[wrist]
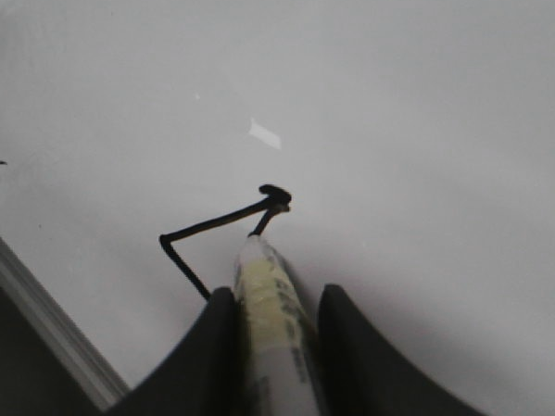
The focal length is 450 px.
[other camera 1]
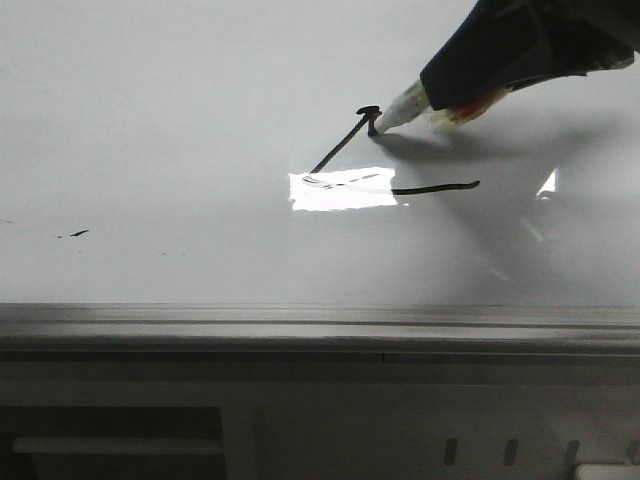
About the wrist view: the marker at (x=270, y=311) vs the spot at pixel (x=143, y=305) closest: marker at (x=270, y=311)
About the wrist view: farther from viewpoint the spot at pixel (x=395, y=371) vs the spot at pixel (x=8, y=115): spot at pixel (x=8, y=115)
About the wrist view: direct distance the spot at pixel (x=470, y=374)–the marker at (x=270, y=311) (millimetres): 91
